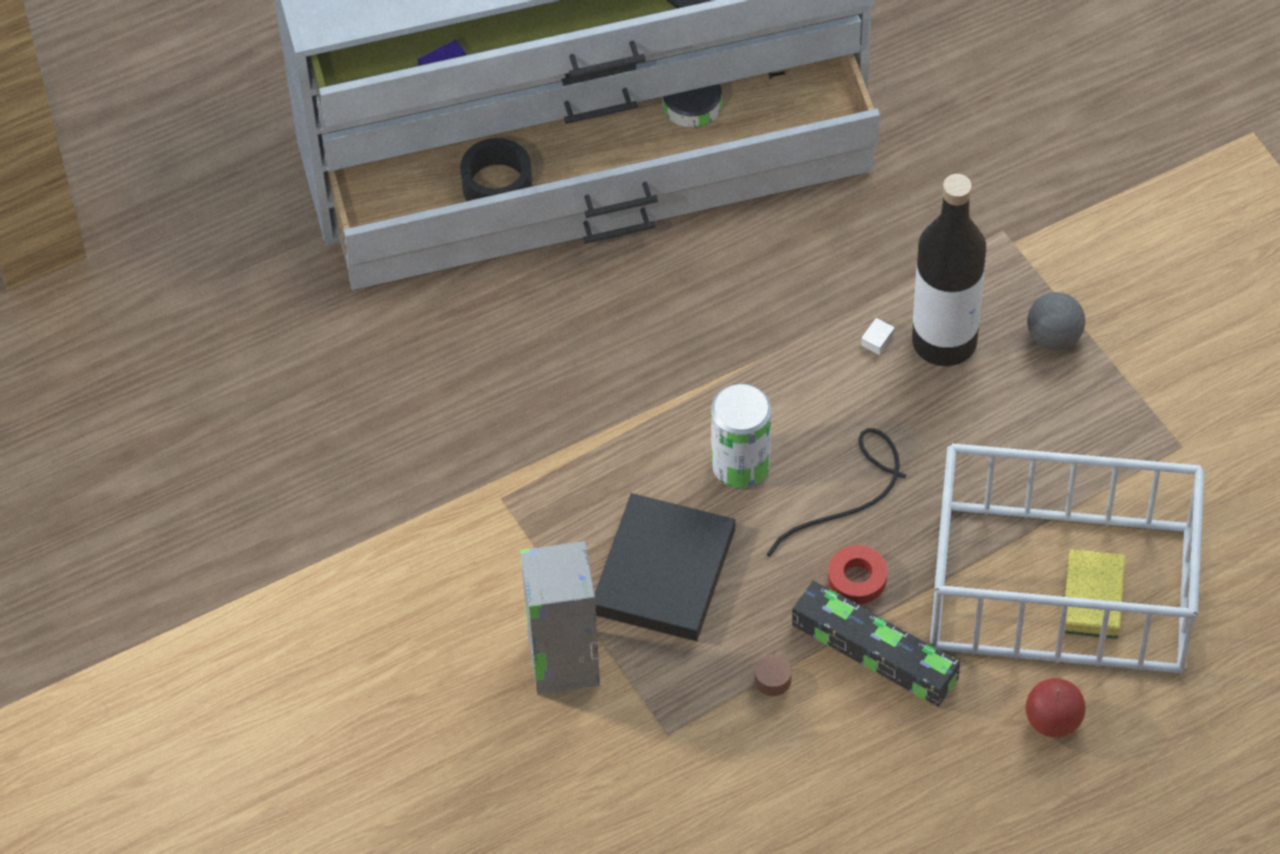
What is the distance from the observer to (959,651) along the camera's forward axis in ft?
13.797

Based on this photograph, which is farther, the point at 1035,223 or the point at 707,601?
the point at 1035,223

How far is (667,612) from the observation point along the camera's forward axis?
4.219 m

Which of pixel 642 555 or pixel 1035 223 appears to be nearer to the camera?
pixel 642 555

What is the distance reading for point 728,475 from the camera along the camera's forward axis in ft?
14.143

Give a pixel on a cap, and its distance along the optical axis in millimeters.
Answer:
(773, 675), 4177 millimeters

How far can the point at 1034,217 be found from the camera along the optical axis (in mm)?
5499

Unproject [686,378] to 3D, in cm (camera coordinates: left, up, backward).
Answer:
(-6.5, 6.8, -536.4)

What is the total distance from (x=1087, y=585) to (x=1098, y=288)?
1.366 feet

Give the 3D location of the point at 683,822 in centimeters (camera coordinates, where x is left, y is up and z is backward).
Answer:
(-4.7, -42.3, -411.0)

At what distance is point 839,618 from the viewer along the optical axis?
13.761ft

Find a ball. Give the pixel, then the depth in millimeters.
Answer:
(1056,321), 4372 millimeters

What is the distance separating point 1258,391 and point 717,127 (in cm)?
129.3

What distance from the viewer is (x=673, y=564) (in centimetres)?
425.2

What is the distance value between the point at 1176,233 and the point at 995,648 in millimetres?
610

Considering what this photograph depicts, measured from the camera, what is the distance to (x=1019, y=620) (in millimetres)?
4137

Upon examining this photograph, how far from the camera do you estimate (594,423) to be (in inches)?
209.72

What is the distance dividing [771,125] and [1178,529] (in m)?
1.369
